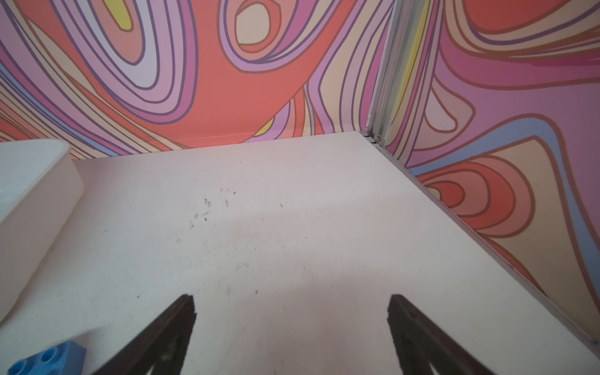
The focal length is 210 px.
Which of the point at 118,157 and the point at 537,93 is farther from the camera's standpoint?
the point at 118,157

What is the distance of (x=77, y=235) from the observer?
0.24m

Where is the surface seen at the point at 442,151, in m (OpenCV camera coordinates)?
(0.254, -0.054, 0.345)

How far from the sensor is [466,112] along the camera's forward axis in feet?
0.98

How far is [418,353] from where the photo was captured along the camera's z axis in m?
0.08

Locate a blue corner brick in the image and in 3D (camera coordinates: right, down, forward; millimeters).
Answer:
(42,360), at (-166, 111, 142)

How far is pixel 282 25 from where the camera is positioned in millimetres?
357

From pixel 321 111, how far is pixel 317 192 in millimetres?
219

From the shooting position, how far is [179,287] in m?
0.20

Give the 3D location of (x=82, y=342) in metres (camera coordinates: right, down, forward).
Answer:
(-0.162, 0.116, 0.166)

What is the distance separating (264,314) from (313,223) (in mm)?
110

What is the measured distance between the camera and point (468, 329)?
6.76 inches

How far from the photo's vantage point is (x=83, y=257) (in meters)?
0.22

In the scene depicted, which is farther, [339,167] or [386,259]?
[339,167]

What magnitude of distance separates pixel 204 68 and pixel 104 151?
0.815 ft

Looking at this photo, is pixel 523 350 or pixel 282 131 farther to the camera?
pixel 282 131

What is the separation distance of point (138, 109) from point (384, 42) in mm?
472

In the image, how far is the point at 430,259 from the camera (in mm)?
220
